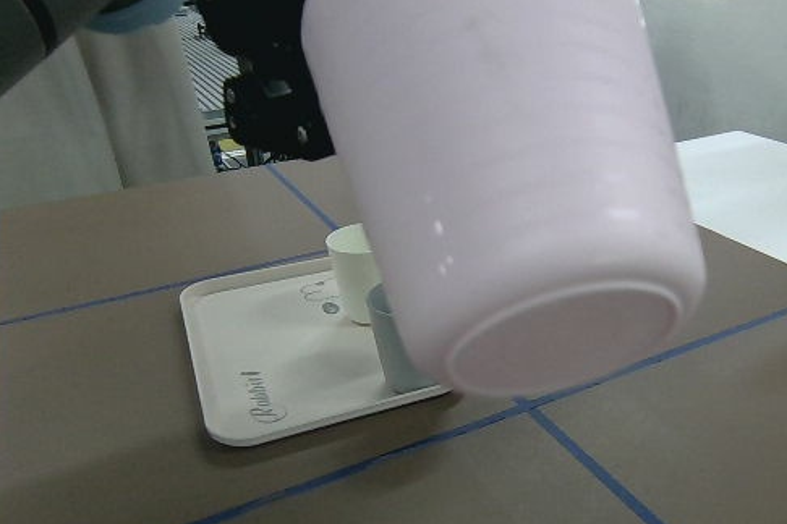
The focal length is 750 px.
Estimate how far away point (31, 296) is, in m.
0.822
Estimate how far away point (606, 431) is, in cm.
58.7
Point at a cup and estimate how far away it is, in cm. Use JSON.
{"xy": [476, 49], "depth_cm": 15.8}
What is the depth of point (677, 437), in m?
0.576
